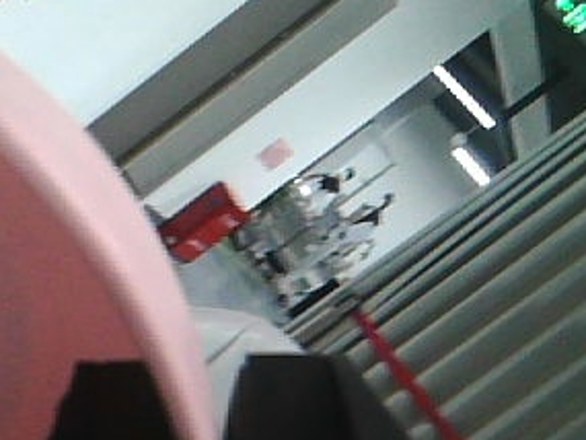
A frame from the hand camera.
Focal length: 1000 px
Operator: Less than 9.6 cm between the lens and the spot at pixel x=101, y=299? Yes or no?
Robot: no
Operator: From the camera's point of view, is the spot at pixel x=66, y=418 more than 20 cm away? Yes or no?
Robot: no
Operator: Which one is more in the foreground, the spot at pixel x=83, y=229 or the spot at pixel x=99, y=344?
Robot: spot at pixel x=83, y=229
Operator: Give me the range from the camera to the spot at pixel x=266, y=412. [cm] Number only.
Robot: 10.5
